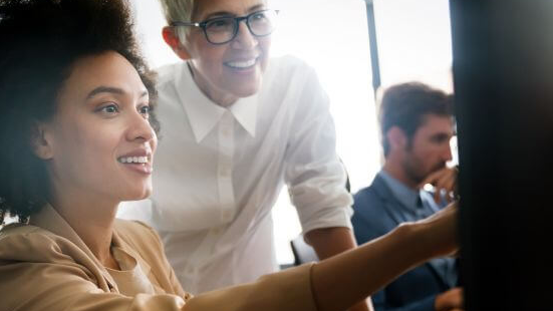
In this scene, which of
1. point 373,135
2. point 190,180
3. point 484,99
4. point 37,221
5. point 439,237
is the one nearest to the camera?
point 484,99

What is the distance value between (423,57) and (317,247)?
2.41 meters

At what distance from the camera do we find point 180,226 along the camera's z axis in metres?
1.58

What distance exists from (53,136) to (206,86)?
1.78 ft

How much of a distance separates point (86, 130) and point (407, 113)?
3.36ft

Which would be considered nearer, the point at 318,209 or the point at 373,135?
the point at 318,209

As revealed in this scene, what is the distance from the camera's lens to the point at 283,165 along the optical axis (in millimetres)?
1625

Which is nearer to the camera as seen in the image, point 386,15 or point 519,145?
point 519,145

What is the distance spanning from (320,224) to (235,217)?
8.7 inches

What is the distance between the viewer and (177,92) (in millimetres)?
1597

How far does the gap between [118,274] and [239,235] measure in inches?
22.2

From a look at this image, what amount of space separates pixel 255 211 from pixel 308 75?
365mm

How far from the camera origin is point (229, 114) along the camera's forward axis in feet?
5.08

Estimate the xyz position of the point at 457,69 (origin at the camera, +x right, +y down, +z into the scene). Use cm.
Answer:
(11, -5, 39)

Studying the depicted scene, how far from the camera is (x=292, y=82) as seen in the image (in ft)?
5.29

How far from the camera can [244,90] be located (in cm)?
141

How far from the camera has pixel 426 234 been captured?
0.72 meters

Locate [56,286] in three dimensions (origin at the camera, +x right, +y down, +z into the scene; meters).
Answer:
(-0.29, 0.17, 0.86)

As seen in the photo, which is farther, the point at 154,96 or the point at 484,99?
the point at 154,96

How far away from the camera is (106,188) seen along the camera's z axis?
1043mm

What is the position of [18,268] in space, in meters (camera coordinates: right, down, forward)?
(-0.36, 0.16, 0.90)

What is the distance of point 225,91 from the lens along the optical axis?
149cm

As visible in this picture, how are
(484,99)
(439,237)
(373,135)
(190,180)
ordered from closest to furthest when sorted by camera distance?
(484,99) < (439,237) < (190,180) < (373,135)
